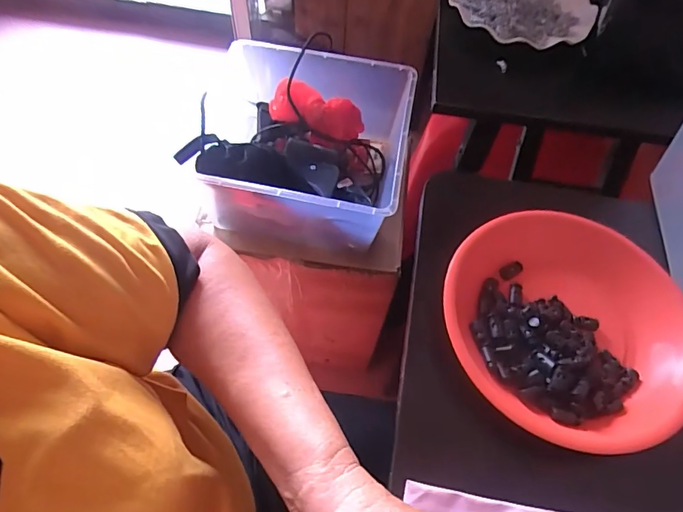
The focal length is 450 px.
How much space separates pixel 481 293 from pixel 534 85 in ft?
1.172

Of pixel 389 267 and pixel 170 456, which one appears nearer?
pixel 170 456

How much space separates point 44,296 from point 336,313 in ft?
1.973

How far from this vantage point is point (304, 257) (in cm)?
69.6

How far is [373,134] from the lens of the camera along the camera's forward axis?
0.810 meters

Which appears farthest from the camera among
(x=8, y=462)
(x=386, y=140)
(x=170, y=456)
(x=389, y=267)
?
(x=386, y=140)

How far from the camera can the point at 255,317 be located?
330 millimetres

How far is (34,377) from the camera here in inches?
8.13

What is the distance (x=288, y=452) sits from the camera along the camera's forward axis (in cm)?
26.2

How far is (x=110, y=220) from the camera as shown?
12.24 inches

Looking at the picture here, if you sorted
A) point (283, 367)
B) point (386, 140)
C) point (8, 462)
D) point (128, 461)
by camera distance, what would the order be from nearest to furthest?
1. point (8, 462)
2. point (128, 461)
3. point (283, 367)
4. point (386, 140)

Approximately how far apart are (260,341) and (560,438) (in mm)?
217

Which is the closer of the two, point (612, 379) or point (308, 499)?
point (308, 499)

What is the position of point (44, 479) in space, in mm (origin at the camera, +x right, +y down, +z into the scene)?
(-131, 98, 200)

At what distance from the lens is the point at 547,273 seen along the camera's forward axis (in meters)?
0.403

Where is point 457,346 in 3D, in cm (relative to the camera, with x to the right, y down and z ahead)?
(8.8, 6.9, 34.4)

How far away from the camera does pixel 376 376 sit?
1010 millimetres

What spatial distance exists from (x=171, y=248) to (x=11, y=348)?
0.142m

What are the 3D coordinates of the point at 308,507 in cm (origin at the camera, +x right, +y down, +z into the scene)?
(-1.8, 13.5, 24.4)

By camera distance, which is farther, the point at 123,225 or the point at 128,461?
the point at 123,225

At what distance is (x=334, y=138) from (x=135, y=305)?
51.6 cm

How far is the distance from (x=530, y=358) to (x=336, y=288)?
421 mm

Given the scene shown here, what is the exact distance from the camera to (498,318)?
36.2 cm
